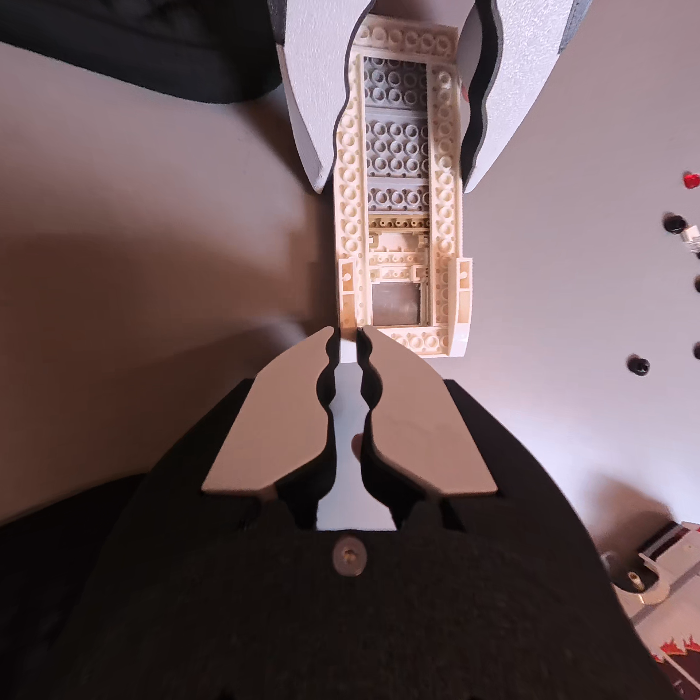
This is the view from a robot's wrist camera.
depth check: the spot at column 279, row 412 beyond the spot at column 108, row 177? (yes/no)
=> no
what's the real distance the spot at column 493, row 413 to the spot at column 269, row 134
=> about 19.4 cm
Straight-line distance, the spot at column 323, row 302 to the spot at column 279, row 412?
=> about 8.5 cm
camera to the spot at column 603, row 151 distance pls
=> about 17.2 cm
Could you estimate how far the spot at column 323, row 302 is from the camera?
=> about 15.6 cm
Depth comparison between the spot at column 195, row 41 and the spot at column 493, row 413: which is farther?
=> the spot at column 493, row 413
